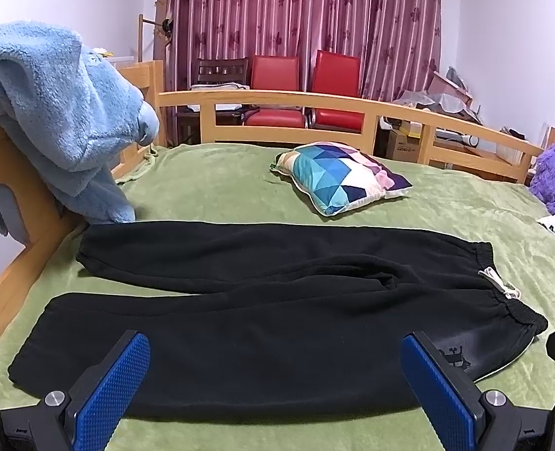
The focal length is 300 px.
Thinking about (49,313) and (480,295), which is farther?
(480,295)

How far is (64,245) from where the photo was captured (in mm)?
590

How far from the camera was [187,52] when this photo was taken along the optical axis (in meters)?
2.16

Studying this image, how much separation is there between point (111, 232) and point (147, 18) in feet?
7.69

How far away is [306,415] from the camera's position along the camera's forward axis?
0.33 m

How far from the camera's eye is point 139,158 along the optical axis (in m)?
1.07

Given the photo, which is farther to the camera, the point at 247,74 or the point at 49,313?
the point at 247,74

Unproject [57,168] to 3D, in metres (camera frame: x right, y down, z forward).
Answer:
(-0.436, -0.123, 0.477)

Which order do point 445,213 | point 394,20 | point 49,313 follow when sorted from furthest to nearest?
point 394,20, point 445,213, point 49,313

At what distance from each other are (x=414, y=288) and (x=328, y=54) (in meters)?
2.13

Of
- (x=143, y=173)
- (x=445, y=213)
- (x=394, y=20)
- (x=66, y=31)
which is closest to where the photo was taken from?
(x=66, y=31)

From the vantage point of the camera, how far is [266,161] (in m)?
1.09

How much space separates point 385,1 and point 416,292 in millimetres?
2569

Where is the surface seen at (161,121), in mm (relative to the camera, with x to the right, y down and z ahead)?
(-491, -449, 1169)

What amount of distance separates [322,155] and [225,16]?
1.95 metres

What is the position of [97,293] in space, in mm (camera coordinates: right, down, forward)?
(-343, 124, 493)

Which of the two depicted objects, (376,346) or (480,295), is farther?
(480,295)

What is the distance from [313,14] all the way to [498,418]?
2641 mm

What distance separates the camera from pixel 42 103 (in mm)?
335

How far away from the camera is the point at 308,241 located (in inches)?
26.14

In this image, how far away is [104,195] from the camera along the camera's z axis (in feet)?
2.12

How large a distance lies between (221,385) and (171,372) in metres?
0.07

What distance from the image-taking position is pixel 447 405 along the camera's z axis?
0.07 meters
